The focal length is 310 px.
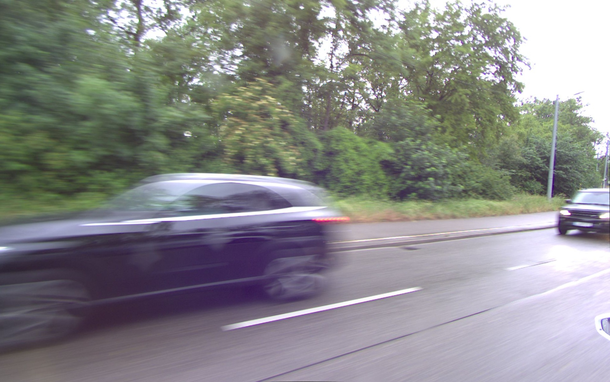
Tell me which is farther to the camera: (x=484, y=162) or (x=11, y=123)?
(x=484, y=162)

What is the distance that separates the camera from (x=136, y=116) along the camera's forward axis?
404 inches

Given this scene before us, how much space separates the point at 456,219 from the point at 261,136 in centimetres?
956

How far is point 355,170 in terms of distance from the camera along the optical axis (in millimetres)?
17219

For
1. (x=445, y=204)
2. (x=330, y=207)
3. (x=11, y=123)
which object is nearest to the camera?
(x=330, y=207)

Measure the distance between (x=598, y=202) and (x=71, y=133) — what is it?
19.3m

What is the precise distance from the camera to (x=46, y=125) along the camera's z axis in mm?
9110

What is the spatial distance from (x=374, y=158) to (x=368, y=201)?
332 cm

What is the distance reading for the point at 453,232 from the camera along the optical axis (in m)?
11.0

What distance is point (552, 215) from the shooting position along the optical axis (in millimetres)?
18871

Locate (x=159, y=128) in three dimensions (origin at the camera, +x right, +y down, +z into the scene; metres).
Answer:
(-5.15, -2.17, 10.91)

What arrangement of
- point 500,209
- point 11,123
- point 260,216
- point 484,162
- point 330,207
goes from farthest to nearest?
point 484,162
point 500,209
point 11,123
point 330,207
point 260,216

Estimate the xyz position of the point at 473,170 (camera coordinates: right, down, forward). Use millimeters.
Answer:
(11306, -1465, 21292)

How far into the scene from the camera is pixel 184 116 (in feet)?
38.0

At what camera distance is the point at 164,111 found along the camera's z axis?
42.0 ft

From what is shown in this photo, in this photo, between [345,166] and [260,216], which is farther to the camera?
[345,166]

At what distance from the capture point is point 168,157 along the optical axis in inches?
449

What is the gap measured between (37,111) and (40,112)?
0.15 meters

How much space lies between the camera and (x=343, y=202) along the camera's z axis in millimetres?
4894

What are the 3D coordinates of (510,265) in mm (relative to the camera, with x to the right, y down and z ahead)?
(4248, 1459, 6551)

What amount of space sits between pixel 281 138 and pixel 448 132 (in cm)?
1505

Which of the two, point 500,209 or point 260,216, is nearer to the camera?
point 260,216

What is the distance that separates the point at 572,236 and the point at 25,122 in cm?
1854
